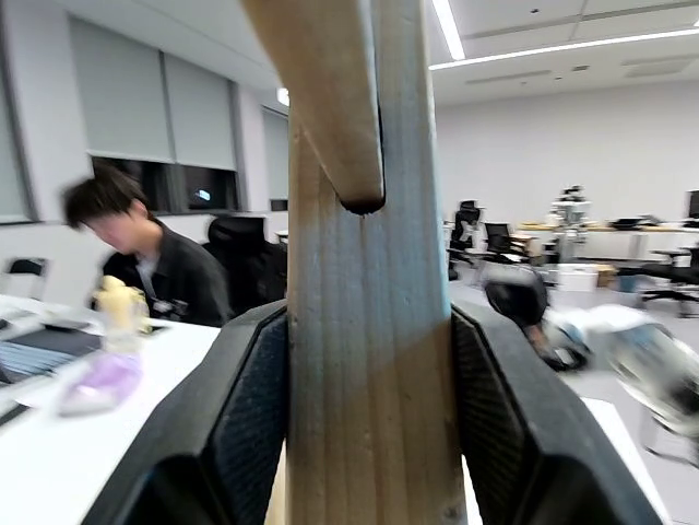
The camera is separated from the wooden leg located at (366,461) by 7.8 centimetres.
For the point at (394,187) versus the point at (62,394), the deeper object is the point at (62,394).
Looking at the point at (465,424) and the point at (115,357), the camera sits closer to the point at (465,424).
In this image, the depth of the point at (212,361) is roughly 6.5 centimetres.
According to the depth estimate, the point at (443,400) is 7.8 centimetres from the camera.
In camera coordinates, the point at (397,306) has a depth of 8.0 centimetres.
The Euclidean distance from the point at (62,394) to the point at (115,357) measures 12.3 centimetres.
